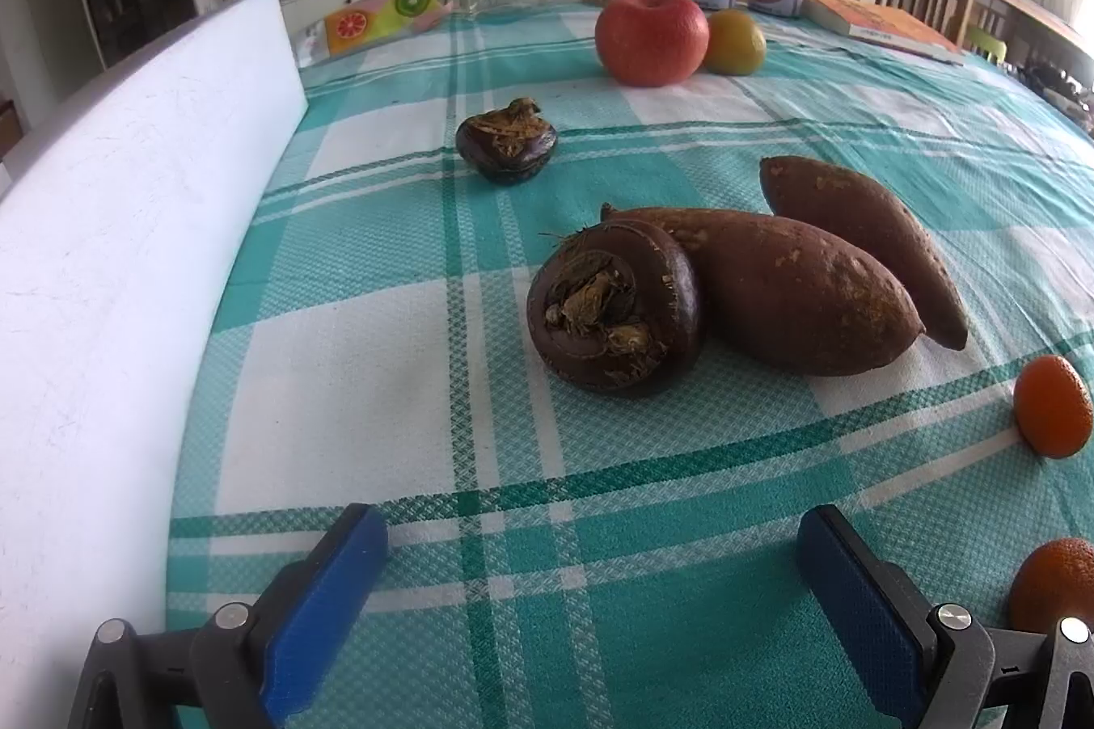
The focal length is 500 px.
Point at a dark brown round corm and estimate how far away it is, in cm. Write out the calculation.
Pixel: (615, 305)
Endpoints: (526, 307), (700, 307)
Span in pixels = 700 − 526 = 174 px
Physical span ≈ 4.4 cm
Depth = focal length × physical span / span in pixels = 500 × 4.4 / 174 = 12.6 cm
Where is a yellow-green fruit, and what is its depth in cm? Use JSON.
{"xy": [737, 43], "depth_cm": 26.4}
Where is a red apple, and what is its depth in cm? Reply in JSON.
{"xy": [651, 35], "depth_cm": 23.0}
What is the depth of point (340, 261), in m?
0.171
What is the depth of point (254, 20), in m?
0.178
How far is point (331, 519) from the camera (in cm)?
11.1
